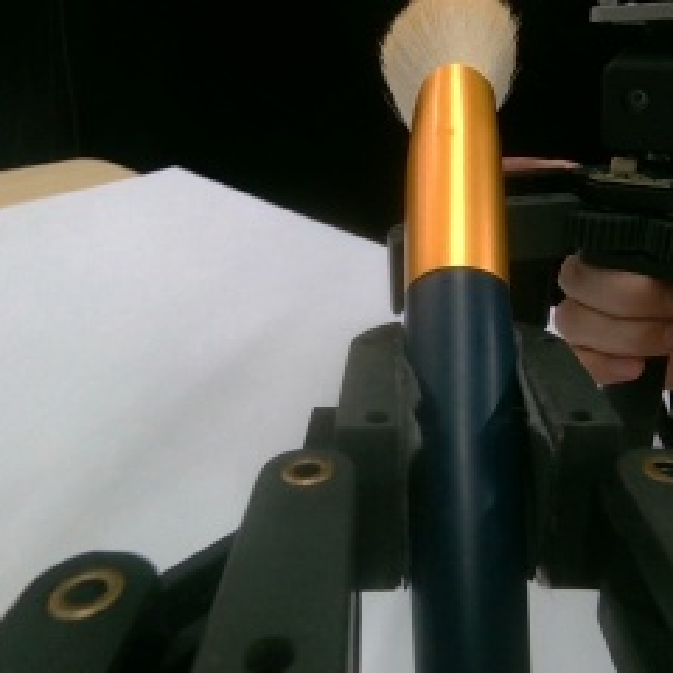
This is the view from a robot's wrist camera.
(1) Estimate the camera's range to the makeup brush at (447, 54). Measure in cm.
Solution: 10.6
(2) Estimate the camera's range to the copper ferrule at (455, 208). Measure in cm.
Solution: 9.0
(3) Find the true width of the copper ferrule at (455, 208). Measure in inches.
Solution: 0.6
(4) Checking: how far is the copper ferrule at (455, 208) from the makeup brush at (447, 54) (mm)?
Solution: 34
